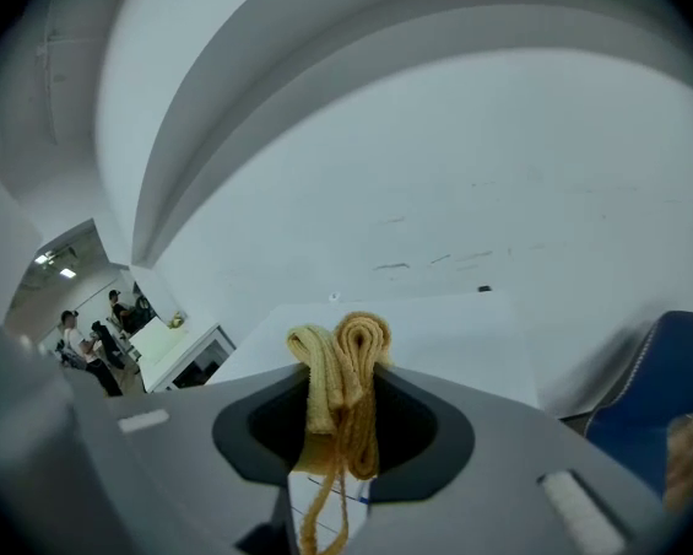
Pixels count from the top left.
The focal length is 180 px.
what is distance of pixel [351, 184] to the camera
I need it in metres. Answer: 0.351 metres
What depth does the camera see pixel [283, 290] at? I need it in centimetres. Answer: 60.3 centimetres
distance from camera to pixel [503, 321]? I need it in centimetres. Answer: 18.2 centimetres
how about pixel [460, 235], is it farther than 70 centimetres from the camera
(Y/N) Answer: N
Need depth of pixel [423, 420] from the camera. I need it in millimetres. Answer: 63 millimetres
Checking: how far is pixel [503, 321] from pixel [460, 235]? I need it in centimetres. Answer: 19.3 centimetres
